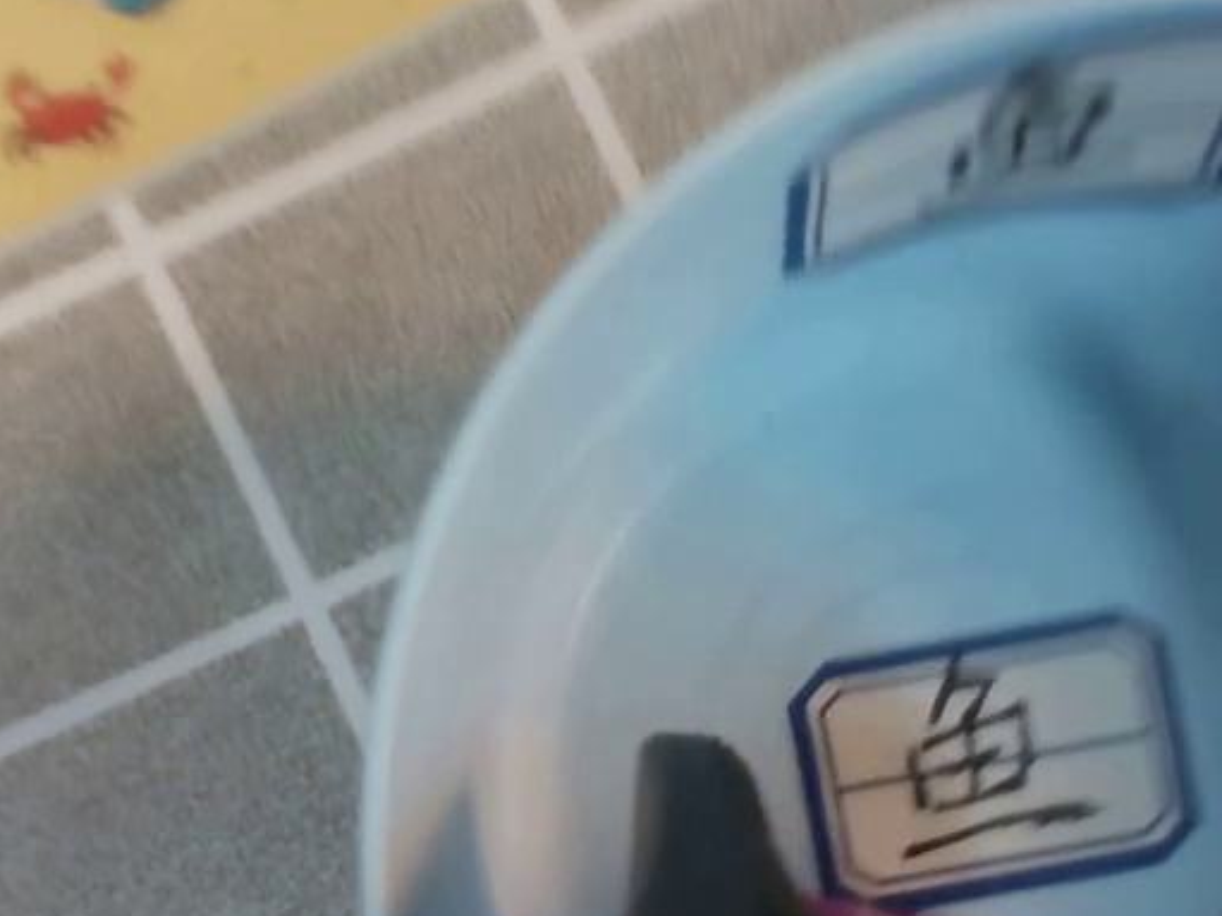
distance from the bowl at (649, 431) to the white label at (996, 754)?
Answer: ~1.9 inches
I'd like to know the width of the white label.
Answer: ~0.9 inches
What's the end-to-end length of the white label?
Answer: ~1.4 inches
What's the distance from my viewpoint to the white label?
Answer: ~5.7 inches
